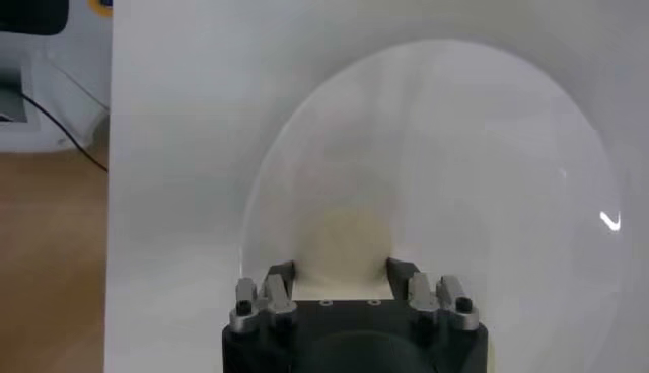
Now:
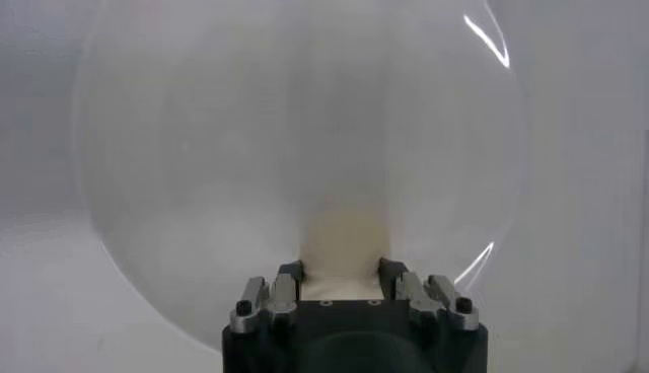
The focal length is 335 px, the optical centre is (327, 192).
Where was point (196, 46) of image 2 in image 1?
[339, 162]
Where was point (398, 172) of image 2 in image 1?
[496, 277]
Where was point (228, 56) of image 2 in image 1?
[363, 170]
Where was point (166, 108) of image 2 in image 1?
[308, 215]
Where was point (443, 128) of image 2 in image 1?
[541, 239]
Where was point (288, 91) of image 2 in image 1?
[408, 201]
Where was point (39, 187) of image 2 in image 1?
[194, 273]
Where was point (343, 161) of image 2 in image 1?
[448, 265]
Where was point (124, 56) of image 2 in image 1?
[286, 174]
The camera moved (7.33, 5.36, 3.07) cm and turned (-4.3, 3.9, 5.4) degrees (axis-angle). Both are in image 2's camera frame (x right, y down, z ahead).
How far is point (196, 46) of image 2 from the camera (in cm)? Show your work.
Same point in image 1: (339, 162)
Lens distortion: small
With the camera's turn undone = (339, 162) rotated by (4.3, -3.9, -5.4) degrees = (312, 137)
Shift in x = 312 - 196 = 116 px
Pixels from centre = 312 - 327 = -15 px
Depth = (focal length * move right - pixels from centre * move ahead) / shift = (335 * 7.33 - (-15) * 3.07) / 116 = (2455.55 - (-46.05)) / 116 = 2501.6 / 116 = 21.6 cm
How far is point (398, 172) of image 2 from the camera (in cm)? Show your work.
Same point in image 1: (496, 277)
Lens distortion: small
With the camera's turn undone = (496, 277) rotated by (4.3, -3.9, -5.4) degrees = (472, 234)
Shift in x = 472 - 398 = 74 px
Pixels from centre = 472 - 327 = 145 px
Depth = (focal length * move right - pixels from centre * move ahead) / shift = (335 * 7.33 - 145 * 3.07) / 74 = (2455.55 - 445.15) / 74 = 2010.4 / 74 = 27.2 cm
